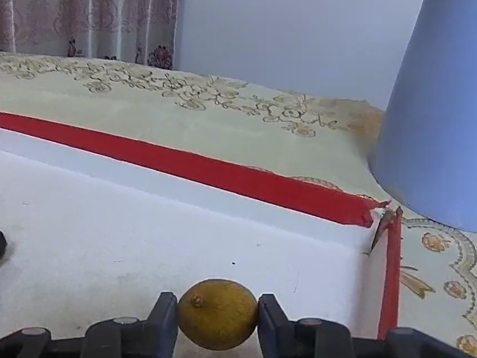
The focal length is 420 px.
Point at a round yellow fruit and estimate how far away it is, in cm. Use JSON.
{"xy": [217, 314], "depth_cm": 12.8}
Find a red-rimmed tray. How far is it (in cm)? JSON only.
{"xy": [174, 168], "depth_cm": 27.3}
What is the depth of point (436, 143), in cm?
29.2
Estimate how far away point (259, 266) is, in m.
0.233
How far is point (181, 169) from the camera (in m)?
0.272
